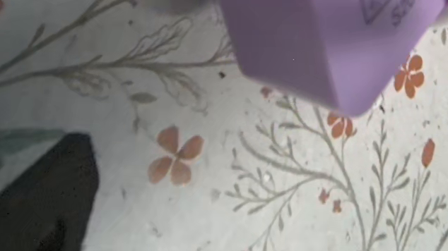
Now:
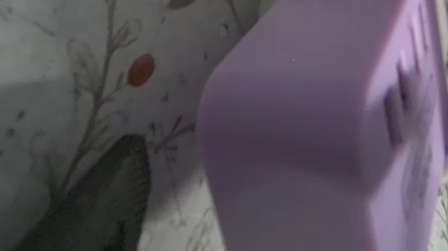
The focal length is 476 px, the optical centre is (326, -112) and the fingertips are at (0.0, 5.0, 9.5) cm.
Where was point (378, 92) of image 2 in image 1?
out of view
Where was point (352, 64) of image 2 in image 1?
out of view
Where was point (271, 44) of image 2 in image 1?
out of view
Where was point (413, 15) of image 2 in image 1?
out of view
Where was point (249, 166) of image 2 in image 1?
out of view
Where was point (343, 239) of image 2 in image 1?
[303, 21]
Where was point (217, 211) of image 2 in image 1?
out of view
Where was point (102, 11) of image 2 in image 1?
out of view
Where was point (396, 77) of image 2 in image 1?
out of view
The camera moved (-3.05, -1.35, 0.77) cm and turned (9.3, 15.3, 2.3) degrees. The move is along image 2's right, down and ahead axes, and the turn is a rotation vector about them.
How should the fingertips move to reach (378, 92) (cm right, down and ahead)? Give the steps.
Same point in image 1: out of view, so can't triangulate
Depth by eye: about 7.9 cm
Right of the camera: about 0.9 cm
Down from the camera: about 3.2 cm
Offset = (right, down, depth) - fingertips = (0.9, 3.2, 7.9) - (0.0, 5.0, 9.5) = (0.9, -1.8, -1.6) cm
Would closing now pinch that exact spot? no
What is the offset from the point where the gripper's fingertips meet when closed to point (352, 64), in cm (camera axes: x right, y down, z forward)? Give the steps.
Same point in image 1: out of view, so can't triangulate
Depth by eye: about 8.1 cm
Right of the camera: about 0.4 cm
Down from the camera: about 2.8 cm
Offset = (right, down, depth) - fingertips = (0.4, 2.8, 8.1) - (0.0, 5.0, 9.5) = (0.4, -2.2, -1.4) cm
Would closing now pinch that exact spot? no
